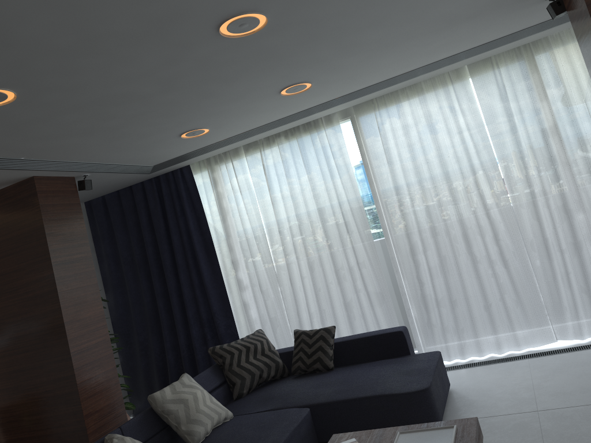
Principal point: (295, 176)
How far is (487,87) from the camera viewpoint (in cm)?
457

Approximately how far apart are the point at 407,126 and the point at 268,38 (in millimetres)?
2341

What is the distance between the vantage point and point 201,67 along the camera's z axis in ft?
9.74

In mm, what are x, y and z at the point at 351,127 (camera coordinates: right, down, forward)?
(567, -492, 5192)

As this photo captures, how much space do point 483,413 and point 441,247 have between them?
158cm

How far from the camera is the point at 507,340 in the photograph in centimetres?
450

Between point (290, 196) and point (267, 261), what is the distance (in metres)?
0.73

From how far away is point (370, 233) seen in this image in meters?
4.99

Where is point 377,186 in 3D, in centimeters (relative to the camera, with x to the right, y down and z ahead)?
(79, 10, 492)

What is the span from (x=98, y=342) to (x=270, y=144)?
2489 mm

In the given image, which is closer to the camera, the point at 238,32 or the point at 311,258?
the point at 238,32

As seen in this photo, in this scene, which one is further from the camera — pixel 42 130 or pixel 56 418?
pixel 56 418

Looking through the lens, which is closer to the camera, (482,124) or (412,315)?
(482,124)

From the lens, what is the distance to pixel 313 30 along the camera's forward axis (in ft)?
9.44

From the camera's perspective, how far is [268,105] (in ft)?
13.6

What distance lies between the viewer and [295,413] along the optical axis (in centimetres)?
351

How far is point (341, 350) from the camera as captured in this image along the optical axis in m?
4.41

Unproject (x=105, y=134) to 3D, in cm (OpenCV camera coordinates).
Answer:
(-140, -30, 374)

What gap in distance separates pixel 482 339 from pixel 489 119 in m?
1.97

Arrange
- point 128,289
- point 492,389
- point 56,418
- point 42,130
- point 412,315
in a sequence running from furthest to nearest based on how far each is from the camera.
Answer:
point 128,289 → point 412,315 → point 56,418 → point 492,389 → point 42,130

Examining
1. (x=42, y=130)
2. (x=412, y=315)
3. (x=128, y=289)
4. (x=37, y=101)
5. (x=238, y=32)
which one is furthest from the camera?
(x=128, y=289)

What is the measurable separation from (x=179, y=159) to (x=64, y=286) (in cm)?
164

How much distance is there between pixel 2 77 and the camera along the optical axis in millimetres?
2425
